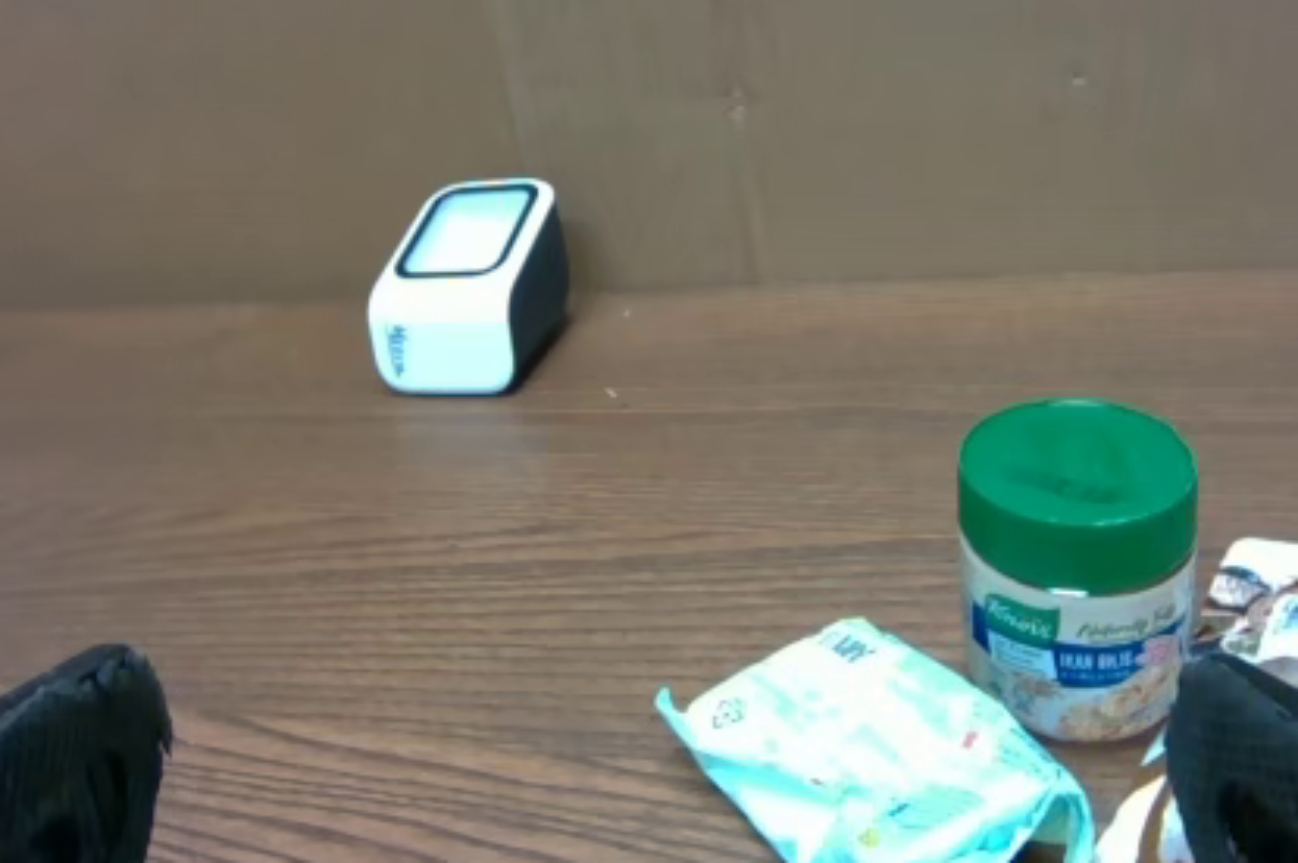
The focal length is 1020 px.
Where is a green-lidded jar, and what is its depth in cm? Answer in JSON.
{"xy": [1077, 464], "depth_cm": 29.0}
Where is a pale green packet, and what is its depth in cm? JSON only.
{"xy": [874, 761], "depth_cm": 27.9}
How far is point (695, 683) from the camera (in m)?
0.350
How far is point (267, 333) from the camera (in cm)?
71.7
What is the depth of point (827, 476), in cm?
45.0
